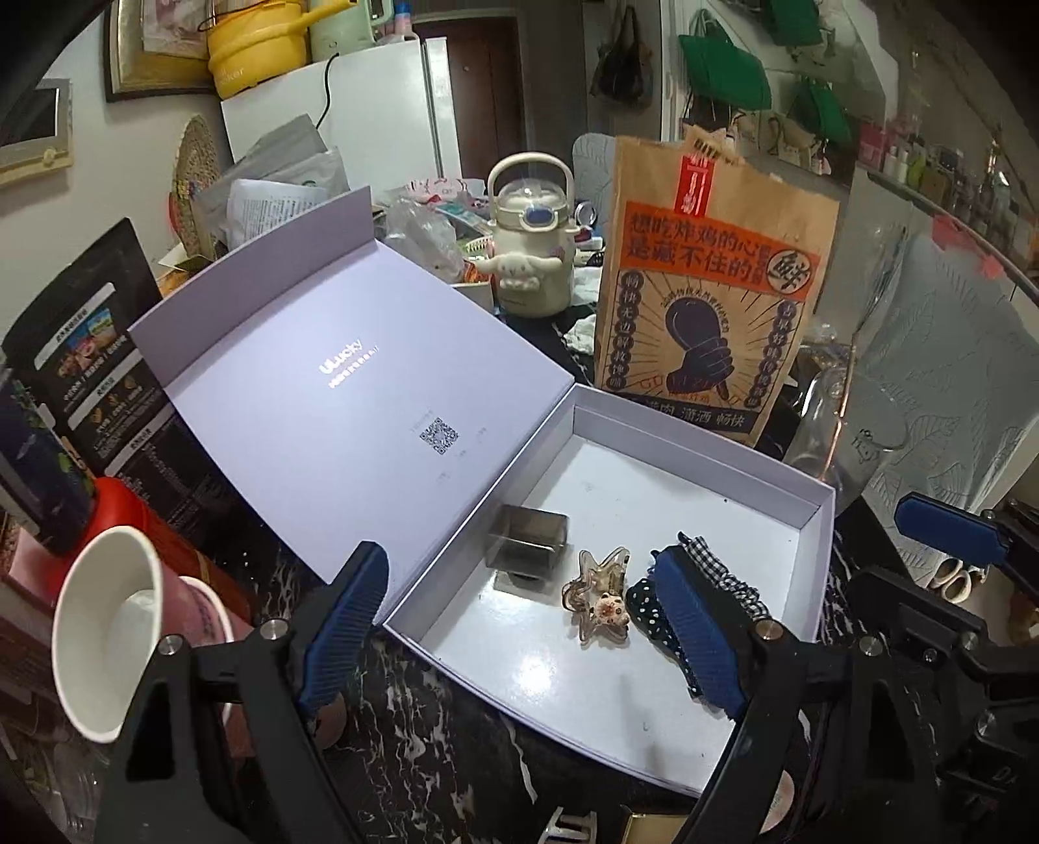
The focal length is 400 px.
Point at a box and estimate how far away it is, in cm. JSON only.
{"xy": [819, 520], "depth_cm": 22.7}
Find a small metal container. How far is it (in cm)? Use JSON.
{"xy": [530, 544], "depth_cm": 23.3}
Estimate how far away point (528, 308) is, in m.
0.447
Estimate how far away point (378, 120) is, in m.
0.608
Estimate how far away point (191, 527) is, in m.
0.238
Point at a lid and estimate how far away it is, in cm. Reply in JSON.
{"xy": [338, 390], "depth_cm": 23.8}
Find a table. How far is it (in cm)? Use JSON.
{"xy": [423, 747], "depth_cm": 18.5}
